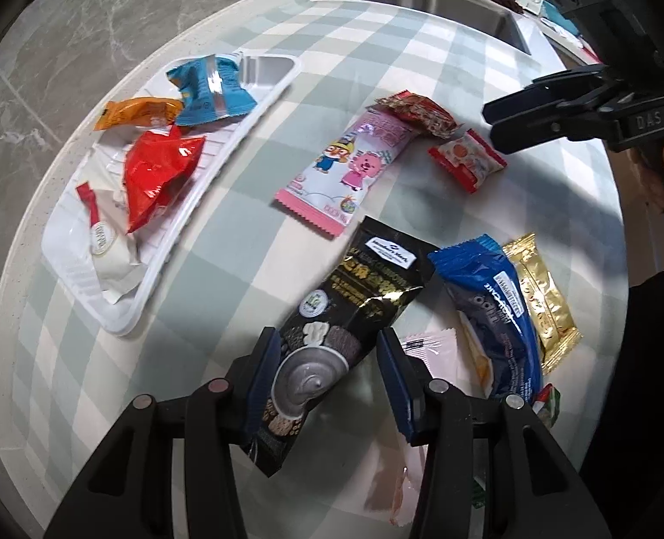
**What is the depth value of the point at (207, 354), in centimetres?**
~15.2 centimetres

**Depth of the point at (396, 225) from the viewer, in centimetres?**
~17.3 centimetres

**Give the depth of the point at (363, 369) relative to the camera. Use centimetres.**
~15.0 centimetres

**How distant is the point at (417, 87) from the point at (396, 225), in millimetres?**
~182 millimetres

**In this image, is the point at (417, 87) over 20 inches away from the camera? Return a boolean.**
False

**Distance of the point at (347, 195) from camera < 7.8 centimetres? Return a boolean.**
False

